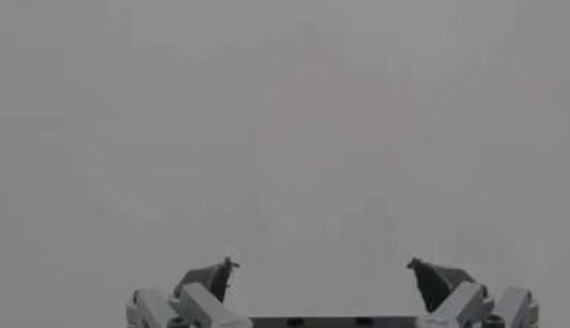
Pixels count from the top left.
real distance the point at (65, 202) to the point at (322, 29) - 43.3 cm
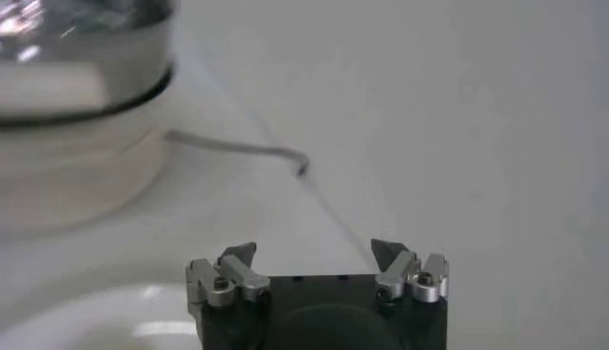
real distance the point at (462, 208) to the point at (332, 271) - 18.5 cm
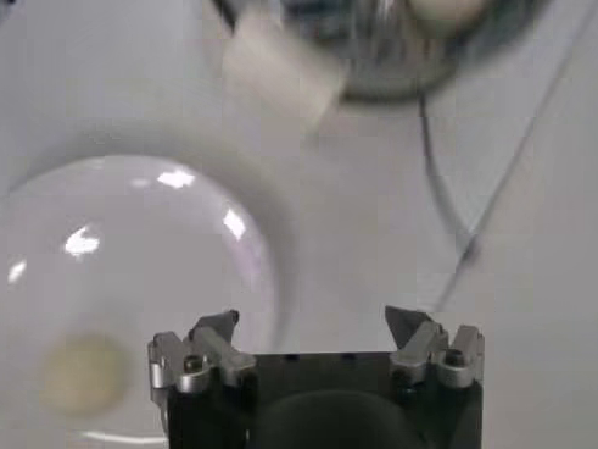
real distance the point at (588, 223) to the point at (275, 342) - 49.3 cm
